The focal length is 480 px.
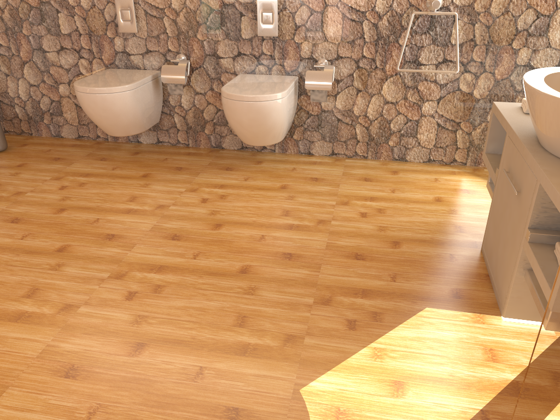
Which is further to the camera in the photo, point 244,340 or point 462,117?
point 462,117

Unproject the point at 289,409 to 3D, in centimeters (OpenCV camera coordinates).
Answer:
(3, 56, 137)

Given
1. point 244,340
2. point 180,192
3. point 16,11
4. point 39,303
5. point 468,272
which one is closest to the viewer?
point 244,340

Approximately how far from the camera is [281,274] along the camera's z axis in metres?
1.96

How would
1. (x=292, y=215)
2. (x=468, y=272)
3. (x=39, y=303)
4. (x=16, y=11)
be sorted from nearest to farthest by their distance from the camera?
1. (x=39, y=303)
2. (x=468, y=272)
3. (x=292, y=215)
4. (x=16, y=11)

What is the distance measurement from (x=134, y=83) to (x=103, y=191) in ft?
2.08

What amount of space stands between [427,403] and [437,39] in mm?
2014

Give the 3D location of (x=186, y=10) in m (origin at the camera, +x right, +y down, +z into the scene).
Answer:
(-0.55, -1.18, 2.87)

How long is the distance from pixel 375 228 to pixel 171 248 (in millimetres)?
951

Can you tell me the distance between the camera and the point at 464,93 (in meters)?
2.77

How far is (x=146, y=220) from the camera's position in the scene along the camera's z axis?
2.37m

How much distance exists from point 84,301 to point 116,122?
134 cm

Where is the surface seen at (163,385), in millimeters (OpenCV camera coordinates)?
(-349, 526, 1452)

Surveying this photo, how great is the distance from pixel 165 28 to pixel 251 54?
55cm

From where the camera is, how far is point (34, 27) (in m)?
3.11

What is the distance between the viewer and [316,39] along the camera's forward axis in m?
2.79

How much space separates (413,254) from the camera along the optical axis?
2.10 meters

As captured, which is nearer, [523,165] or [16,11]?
[523,165]

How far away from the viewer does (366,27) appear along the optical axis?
271 cm

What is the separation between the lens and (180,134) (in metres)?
3.24

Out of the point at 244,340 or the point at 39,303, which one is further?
the point at 39,303

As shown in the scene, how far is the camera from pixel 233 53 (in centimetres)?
293

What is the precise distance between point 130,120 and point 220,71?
0.62m
